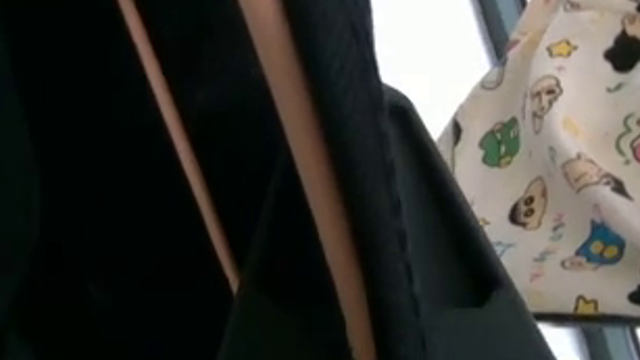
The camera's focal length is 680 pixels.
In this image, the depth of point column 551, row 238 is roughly 549 mm.
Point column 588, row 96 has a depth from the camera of 540 mm.
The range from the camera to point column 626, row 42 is 548 mm.
